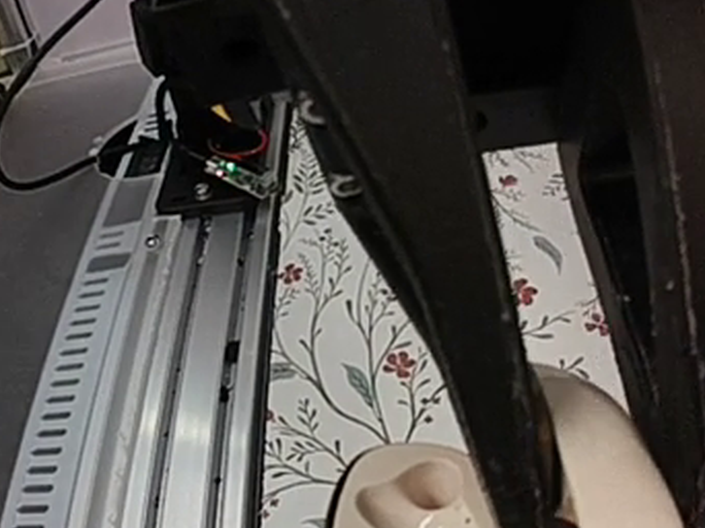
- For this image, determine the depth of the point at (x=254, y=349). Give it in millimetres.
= 362
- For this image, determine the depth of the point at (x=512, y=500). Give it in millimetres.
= 68
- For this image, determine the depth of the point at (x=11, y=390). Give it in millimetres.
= 363
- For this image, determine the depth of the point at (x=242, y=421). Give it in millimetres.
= 330
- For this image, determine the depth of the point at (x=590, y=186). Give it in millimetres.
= 109
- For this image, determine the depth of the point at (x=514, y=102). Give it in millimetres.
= 118
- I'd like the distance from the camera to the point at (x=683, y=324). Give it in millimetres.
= 70
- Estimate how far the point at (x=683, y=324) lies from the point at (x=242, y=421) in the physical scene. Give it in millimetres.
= 283
